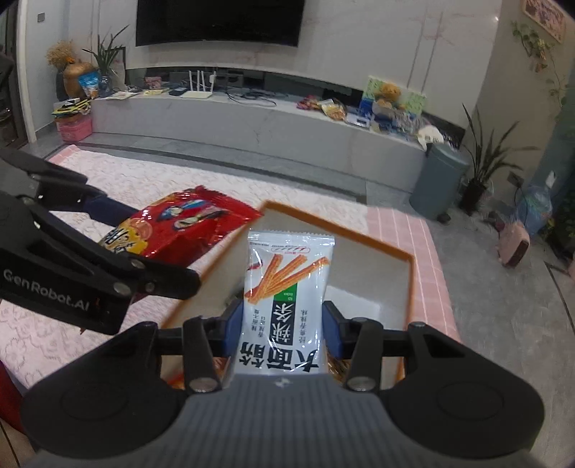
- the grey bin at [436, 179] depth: 48 inches
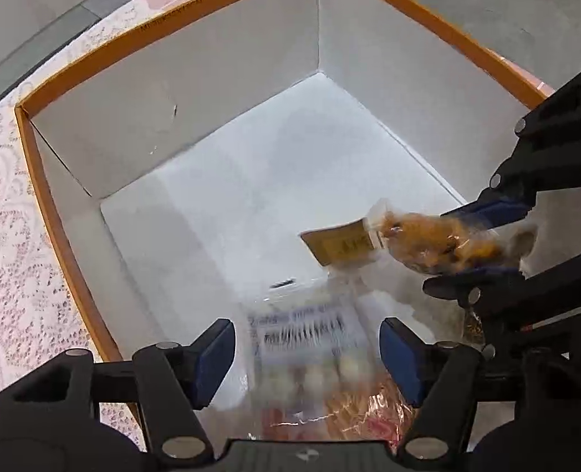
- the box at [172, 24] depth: 8 inches
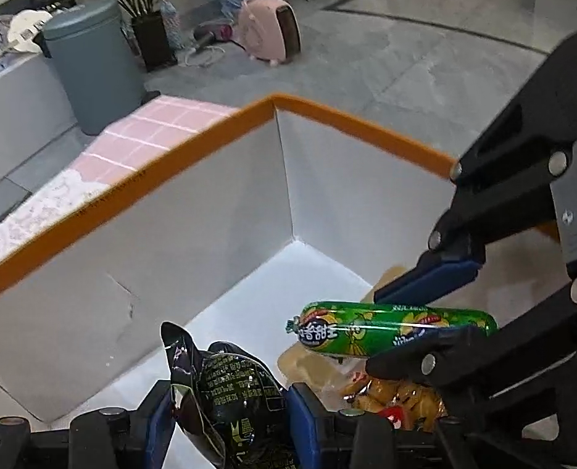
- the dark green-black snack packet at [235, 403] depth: 5 inches
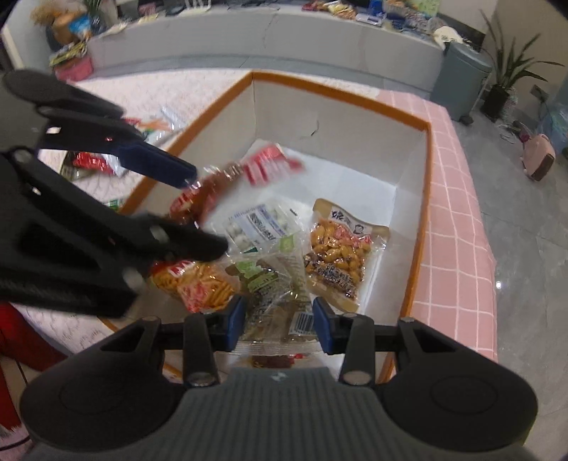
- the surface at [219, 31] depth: 46 inches
